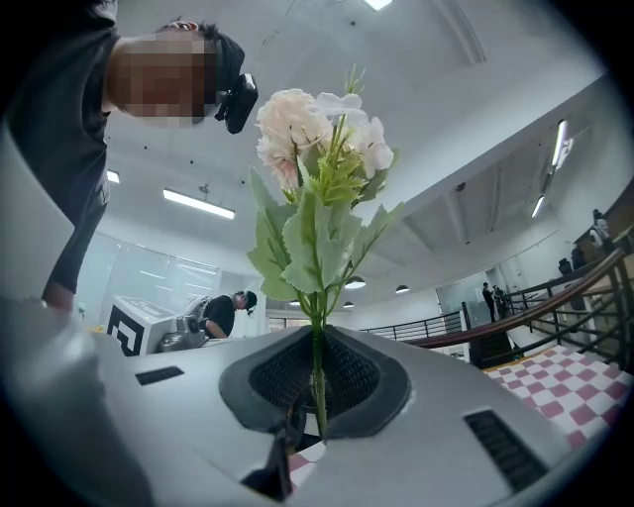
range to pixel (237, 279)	3.4 meters
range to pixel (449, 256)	4.5 meters
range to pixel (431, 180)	1.1 meters
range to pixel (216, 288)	2.9 meters
